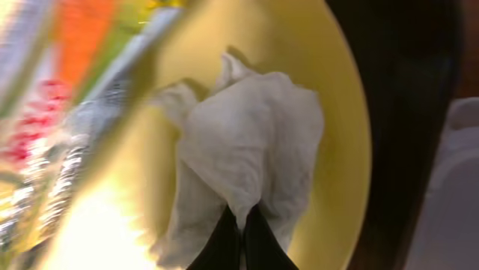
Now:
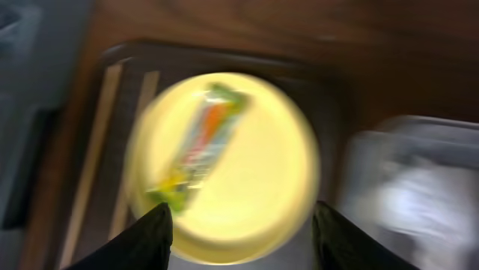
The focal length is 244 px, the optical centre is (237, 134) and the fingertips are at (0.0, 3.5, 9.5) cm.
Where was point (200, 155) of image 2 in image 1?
[51, 139]
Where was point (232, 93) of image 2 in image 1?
out of view
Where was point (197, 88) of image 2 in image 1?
out of view
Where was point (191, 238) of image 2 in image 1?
out of view
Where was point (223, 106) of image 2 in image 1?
out of view
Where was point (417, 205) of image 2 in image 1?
out of view
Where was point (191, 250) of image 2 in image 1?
out of view
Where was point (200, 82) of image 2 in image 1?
out of view
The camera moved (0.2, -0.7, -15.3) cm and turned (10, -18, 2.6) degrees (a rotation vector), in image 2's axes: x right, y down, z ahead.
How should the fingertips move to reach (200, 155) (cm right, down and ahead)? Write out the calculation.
In image 1: (51, 139)
Lens distortion: small
With the camera's turn undone = (51, 139) rotated by (-10, 18, -2.6) degrees = (150, 184)
Shift in x = 150 − 200 = -50 px
Pixels from centre = 150 − 237 = -87 px
Depth = (focal length × move right − pixels from centre × move ahead) ÷ shift = (244 × 0.2 − (-87) × (-15.3)) ÷ (-50) = (48.8 − 1331.1) ÷ (-50) = -1282.3 ÷ (-50) = 25.6 cm
Right of the camera = (x − centre x) × depth ÷ focal length = (200 − 237) × 25.6 ÷ 244 = -3.9 cm
Down from the camera = (y − centre y) × depth ÷ focal length = (155 − 134) × 25.6 ÷ 244 = 2.2 cm
From the fingertips = (right, down, depth) − fingertips = (-3.9, 2.2, 25.6) − (0.0, 3.5, 9.5) = (-3.9, -1.3, 16.1) cm
Between the fingers? no
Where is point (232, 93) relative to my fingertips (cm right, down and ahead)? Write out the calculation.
In image 1: out of view, so can't triangulate
Estimated depth ≈ 24.9 cm
Right of the camera = (x − centre x) × depth ÷ focal length = (232 − 237) × 24.9 ÷ 244 = -0.5 cm
Down from the camera = (y − centre y) × depth ÷ focal length = (93 − 134) × 24.9 ÷ 244 = -4.2 cm
From the fingertips = (right, down, depth) − fingertips = (-0.5, -4.2, 24.9) − (0.0, 3.5, 9.5) = (-0.5, -7.7, 15.4) cm
Between the fingers? no
